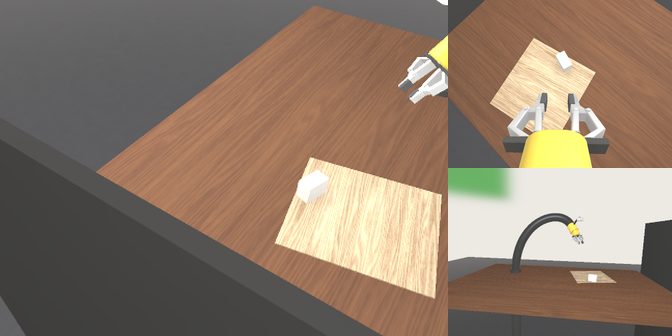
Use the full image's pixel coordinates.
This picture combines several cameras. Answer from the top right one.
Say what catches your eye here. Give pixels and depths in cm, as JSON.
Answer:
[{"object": "block", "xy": [563, 61], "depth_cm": 40.2}]

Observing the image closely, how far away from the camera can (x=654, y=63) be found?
43.5 cm

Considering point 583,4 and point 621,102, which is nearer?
point 621,102

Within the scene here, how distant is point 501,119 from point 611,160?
414 mm

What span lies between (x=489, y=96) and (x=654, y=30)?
0.691 m

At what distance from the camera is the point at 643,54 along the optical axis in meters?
0.442

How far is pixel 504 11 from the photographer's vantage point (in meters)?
0.500

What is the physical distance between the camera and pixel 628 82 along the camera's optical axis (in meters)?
0.429

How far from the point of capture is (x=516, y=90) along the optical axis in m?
0.442

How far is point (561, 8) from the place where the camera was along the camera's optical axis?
19.27 inches

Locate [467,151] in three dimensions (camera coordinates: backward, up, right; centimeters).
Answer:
(-113.9, -66.5, -91.7)

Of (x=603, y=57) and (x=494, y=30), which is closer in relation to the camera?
(x=603, y=57)

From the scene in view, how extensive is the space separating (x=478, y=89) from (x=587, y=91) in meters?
0.424

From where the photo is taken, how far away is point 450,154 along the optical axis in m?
1.142

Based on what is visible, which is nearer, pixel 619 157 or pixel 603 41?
pixel 619 157

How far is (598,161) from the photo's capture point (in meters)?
0.394

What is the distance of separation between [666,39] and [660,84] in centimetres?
18.1

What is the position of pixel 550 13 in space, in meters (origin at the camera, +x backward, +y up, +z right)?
(-0.488, 0.297, -0.038)
